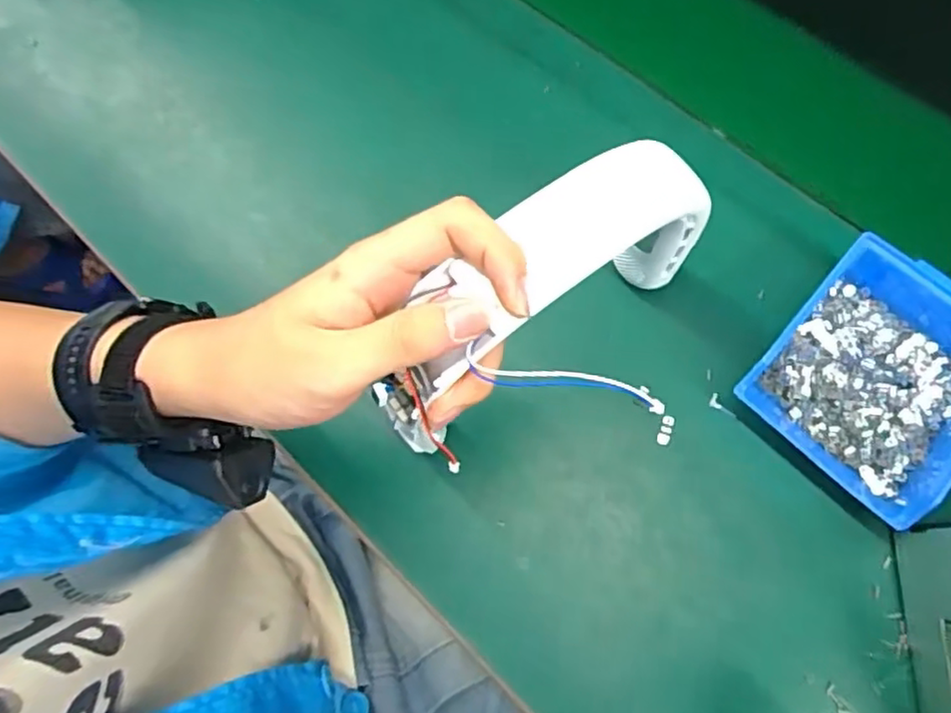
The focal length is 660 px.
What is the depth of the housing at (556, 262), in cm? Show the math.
Edge pixels: (420, 368), (706, 225)
Actual size ≈ 16.9 cm
Apparent size = √((706 - 420)² + (368 - 225)²) = 320 px
Depth = focal length × actual size / apparent size = 660 × 16.9 / 320 = 34.9 cm
